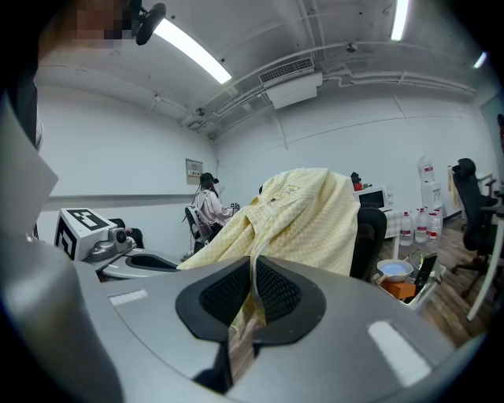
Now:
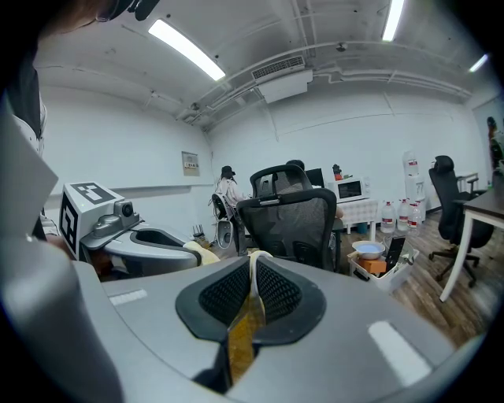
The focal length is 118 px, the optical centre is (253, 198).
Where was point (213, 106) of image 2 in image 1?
[219, 113]
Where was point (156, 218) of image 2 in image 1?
[155, 228]
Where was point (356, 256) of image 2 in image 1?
[383, 280]
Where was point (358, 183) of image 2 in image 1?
[380, 193]
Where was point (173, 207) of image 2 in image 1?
[175, 217]
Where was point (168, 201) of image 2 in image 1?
[169, 210]
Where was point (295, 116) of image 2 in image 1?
[305, 122]
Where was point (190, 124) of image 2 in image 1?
[196, 131]
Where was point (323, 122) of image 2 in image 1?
[334, 128]
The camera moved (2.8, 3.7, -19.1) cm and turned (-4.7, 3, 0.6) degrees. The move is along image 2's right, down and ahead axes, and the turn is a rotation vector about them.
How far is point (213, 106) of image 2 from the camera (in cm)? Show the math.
Match in image 1: (219, 113)
Lens distortion: too large to triangulate
Estimated depth: about 218.0 cm
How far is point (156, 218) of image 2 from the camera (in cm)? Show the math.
Match in image 1: (155, 228)
Lens distortion: too large to triangulate
Estimated depth: about 176.9 cm
